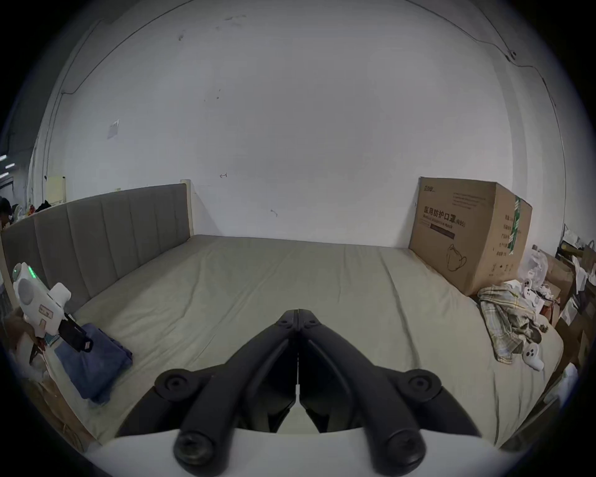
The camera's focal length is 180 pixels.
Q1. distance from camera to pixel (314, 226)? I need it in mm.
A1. It's 1059 millimeters away.

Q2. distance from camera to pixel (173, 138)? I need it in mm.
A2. It's 900 millimeters away.

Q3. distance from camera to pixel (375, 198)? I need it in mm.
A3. It's 990 millimeters away.

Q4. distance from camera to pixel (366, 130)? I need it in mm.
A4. It's 864 millimeters away.

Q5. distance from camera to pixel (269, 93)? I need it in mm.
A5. It's 813 millimeters away.

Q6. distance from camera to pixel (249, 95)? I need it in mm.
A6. It's 818 millimeters away.

